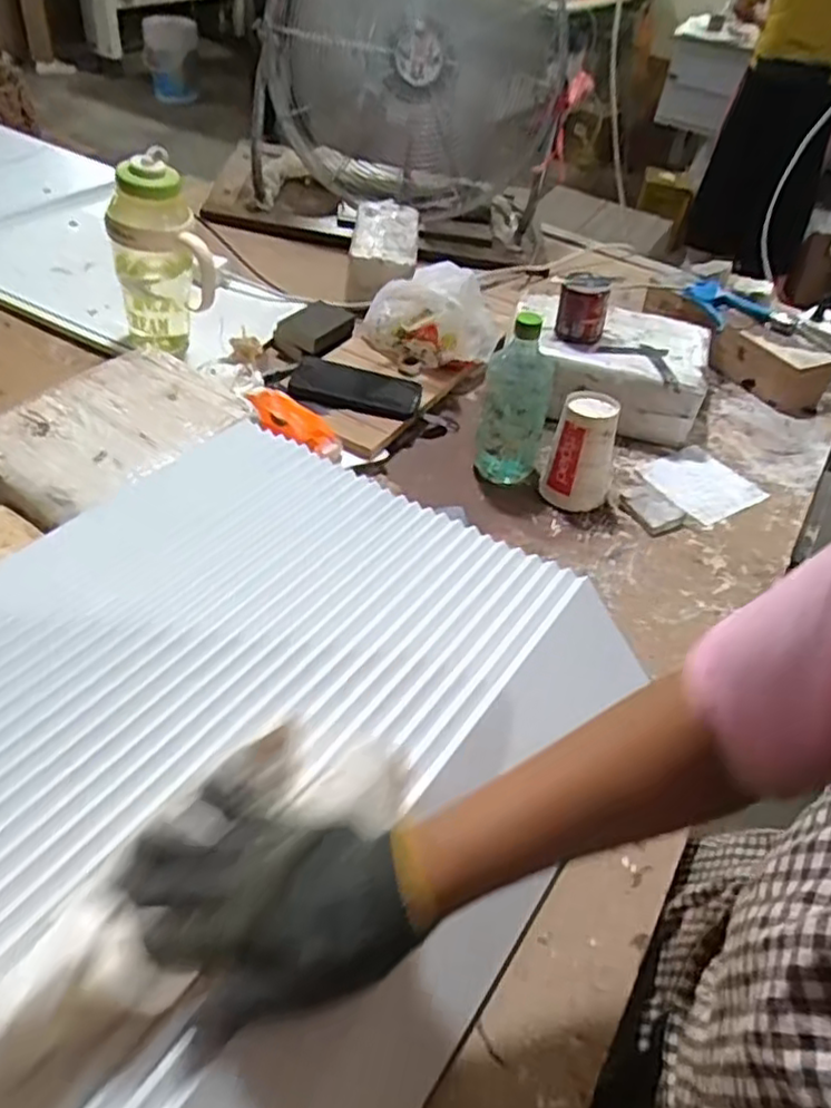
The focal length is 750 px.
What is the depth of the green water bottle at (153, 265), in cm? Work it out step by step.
Edges: (141, 154), (183, 359)
Physical size ≈ 27.1 cm
Apparent size = √((183 - 141)² + (359 - 154)²) = 209 px
Distance from the camera = focal length × physical size / apparent size = 750 × 27.1 / 209 = 97.2 cm
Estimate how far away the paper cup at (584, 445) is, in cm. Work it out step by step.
Edges: (602, 394), (565, 513)
Physical size ≈ 14.8 cm
Apparent size = √((602 - 565)² + (513 - 394)²) = 125 px
Distance from the camera = focal length × physical size / apparent size = 750 × 14.8 / 125 = 88.8 cm
